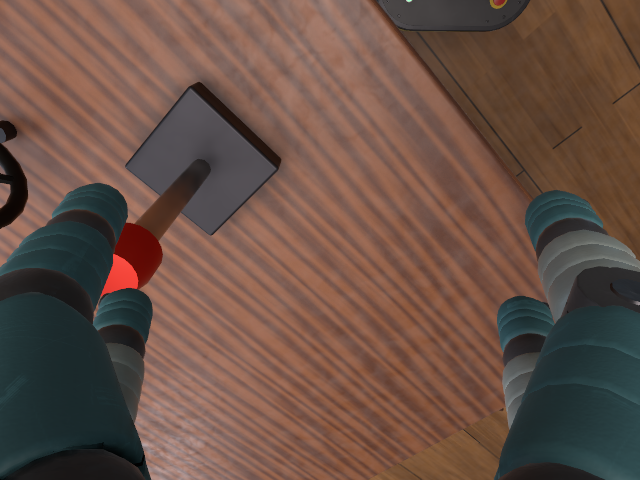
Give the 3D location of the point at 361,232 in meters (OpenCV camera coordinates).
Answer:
(0.087, -0.016, 0.849)

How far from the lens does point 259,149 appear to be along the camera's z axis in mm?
712

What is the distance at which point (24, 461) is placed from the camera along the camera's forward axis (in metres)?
0.042

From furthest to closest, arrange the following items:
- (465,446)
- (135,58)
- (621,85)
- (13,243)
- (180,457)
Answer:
(465,446) > (621,85) > (180,457) > (13,243) > (135,58)

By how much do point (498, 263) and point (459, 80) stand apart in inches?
33.08

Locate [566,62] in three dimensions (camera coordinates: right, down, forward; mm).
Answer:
(854, -615, 1403)

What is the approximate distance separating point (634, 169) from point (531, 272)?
108.9 centimetres

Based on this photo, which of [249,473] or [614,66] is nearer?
[249,473]

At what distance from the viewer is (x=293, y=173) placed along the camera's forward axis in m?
0.789

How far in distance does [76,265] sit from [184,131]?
66.8cm

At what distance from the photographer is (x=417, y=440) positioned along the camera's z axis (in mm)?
1172

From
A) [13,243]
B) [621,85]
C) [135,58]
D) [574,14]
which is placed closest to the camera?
[135,58]

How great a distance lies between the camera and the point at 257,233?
0.855 m

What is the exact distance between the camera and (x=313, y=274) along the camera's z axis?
0.902 meters

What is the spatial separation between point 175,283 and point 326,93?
0.535 m

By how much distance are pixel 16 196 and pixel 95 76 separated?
0.800 feet

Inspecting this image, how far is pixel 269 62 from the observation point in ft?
2.277

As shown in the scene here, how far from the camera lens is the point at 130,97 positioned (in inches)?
28.61

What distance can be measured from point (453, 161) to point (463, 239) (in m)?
0.175

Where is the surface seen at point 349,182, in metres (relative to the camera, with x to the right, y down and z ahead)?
(0.058, -0.113, 0.796)

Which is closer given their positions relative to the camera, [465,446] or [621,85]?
[621,85]

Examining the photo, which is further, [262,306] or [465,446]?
[465,446]

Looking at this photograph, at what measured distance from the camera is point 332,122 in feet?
2.430
